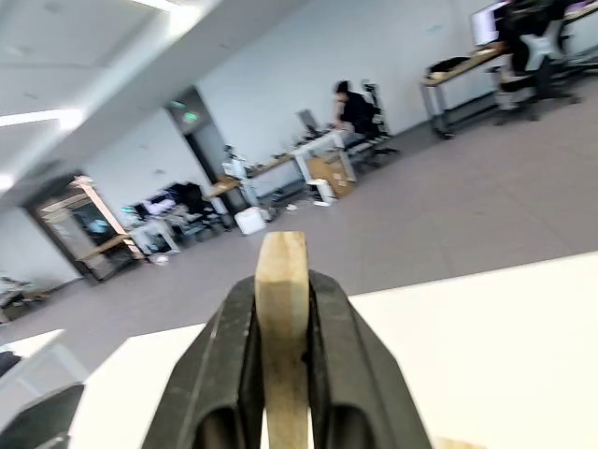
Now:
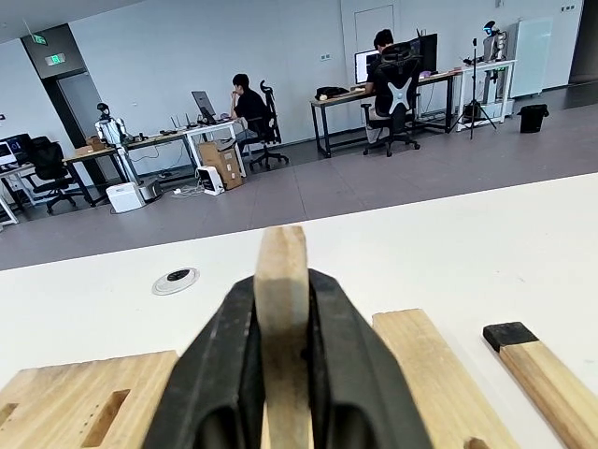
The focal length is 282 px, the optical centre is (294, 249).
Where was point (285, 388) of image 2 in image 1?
moved
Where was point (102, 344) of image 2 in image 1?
hidden
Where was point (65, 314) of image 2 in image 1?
hidden
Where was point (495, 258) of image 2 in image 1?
out of view
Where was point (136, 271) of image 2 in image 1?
hidden
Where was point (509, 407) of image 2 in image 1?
out of view
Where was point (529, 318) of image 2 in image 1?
out of view
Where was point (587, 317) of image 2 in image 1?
out of view
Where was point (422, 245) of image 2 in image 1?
out of view
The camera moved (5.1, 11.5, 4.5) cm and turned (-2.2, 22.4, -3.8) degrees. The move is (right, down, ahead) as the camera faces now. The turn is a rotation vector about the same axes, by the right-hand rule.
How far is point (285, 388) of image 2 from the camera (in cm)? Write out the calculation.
In image 1: it moved, so can't triangulate
Depth by eye ~ 7.6 cm
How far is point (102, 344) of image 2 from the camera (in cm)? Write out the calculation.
In image 1: hidden, so can't triangulate
Depth by eye ~ 29.1 cm
